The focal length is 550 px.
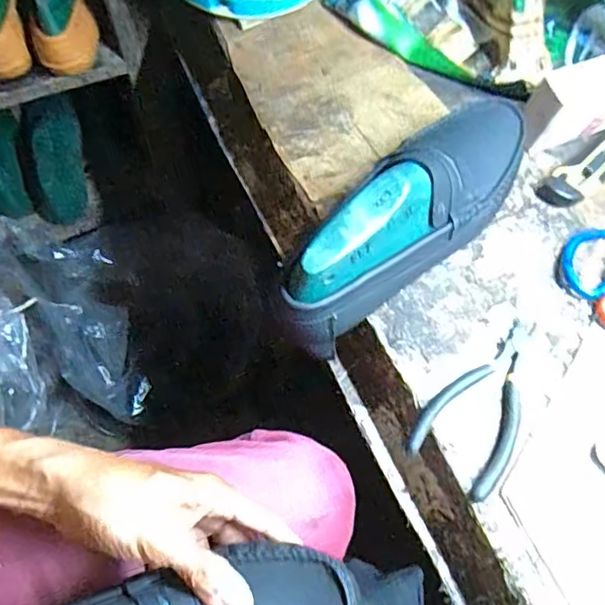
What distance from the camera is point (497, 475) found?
38.5 cm

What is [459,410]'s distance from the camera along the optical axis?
411 millimetres

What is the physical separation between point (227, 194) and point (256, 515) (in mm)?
722

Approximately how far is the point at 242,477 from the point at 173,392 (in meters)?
0.584

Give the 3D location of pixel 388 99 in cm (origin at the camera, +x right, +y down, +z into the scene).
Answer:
(8.5, -20.0, 55.2)

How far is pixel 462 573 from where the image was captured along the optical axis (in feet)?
1.325

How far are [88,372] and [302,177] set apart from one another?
1.734 ft

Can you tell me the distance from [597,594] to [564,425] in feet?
0.385

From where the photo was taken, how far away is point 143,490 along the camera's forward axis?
0.340 meters

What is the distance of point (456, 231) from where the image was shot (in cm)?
43.6

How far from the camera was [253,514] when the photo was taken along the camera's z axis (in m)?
0.376

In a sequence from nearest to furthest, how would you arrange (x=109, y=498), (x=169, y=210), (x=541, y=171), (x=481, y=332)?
(x=109, y=498)
(x=481, y=332)
(x=541, y=171)
(x=169, y=210)

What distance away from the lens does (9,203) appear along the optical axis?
96.4 centimetres

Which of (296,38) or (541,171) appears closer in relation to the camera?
(541,171)

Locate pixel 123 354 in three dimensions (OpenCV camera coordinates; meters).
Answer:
(-0.279, 0.082, 0.861)

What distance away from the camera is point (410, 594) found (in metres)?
0.397

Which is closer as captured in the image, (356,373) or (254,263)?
(356,373)

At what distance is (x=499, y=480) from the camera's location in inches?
15.17

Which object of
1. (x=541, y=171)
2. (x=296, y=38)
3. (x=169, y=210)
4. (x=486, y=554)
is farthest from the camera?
(x=169, y=210)

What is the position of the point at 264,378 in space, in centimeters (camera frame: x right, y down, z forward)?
(-6.9, 14.1, 100.6)

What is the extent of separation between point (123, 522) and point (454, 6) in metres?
0.551

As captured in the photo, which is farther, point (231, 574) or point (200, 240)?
point (200, 240)

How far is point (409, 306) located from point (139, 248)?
691 mm
